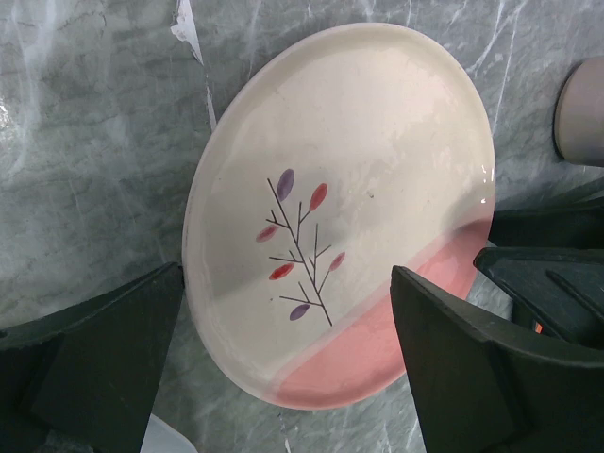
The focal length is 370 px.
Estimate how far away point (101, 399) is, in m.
0.089
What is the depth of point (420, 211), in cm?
22.2
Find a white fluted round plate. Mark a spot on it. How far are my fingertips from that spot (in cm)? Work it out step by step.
Where the fingertips would meet: at (286, 272), depth ≈ 14.9 cm
White fluted round plate: at (355, 142), depth ≈ 18.5 cm
Forward = object depth - fingertip depth = 18.5 - 14.9 = 3.6 cm
Right of the fingertips ≈ 3.3 cm
Down from the fingertips ≈ -6.1 cm
Straight-line distance = √(forward² + right² + down²) = √(3.6² + 3.3² + (-6.1)²) = 7.8 cm
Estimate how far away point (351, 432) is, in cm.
25.5
